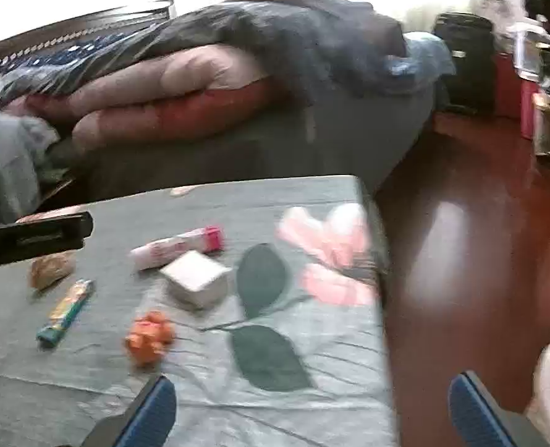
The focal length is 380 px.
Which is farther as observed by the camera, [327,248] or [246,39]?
[246,39]

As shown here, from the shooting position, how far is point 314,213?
1.294 feet

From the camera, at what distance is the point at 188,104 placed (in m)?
0.65

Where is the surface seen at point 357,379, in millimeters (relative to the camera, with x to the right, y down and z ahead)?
(49, 94, 213)

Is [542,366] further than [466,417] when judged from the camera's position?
Yes

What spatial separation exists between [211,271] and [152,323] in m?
0.07

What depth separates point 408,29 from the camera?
8.554 ft

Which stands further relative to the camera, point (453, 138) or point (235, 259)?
point (453, 138)

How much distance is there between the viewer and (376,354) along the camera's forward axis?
22.8 centimetres

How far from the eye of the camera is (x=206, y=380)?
22.7cm

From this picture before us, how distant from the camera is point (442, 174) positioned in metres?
1.66

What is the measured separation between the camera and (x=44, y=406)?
21.7cm

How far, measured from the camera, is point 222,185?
0.49 m

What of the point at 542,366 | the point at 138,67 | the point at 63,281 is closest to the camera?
the point at 542,366

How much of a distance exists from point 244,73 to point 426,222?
981 mm

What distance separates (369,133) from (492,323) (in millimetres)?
630

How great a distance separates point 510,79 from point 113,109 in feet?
8.24

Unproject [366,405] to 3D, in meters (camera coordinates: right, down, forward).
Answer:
(0.051, 0.104, 0.196)

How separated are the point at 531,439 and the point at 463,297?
3.430ft

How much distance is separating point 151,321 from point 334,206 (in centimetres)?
22.9

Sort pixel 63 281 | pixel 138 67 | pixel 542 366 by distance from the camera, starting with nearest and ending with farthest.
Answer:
1. pixel 542 366
2. pixel 63 281
3. pixel 138 67

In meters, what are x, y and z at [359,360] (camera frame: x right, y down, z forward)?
(0.053, 0.086, 0.225)

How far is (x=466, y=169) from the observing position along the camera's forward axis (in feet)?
5.49
